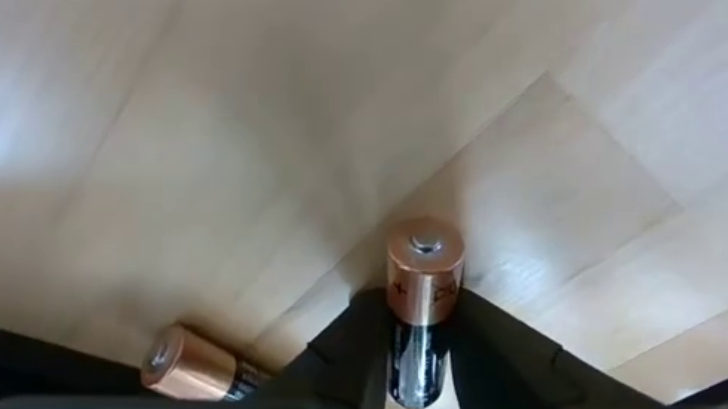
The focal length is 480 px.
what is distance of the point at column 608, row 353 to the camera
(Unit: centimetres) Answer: 11.6 centimetres.
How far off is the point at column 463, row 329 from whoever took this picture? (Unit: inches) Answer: 3.3 inches.
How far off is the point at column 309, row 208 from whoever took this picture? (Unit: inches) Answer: 3.3 inches.
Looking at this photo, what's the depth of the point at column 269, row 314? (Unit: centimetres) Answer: 10.0 centimetres.
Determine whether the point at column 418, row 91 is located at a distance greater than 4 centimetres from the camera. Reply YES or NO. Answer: YES.
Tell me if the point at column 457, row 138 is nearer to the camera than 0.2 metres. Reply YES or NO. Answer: YES.
